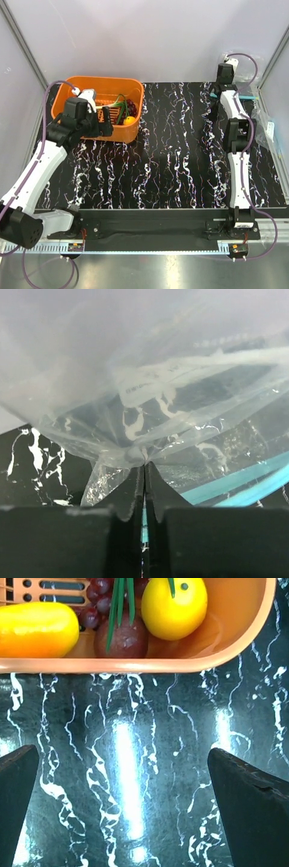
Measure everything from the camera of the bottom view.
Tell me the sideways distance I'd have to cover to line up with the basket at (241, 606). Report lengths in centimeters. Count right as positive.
9.6
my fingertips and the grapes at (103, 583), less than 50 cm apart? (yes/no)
yes
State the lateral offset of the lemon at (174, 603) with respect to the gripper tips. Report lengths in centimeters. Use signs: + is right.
4.3
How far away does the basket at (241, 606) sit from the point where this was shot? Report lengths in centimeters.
24.7
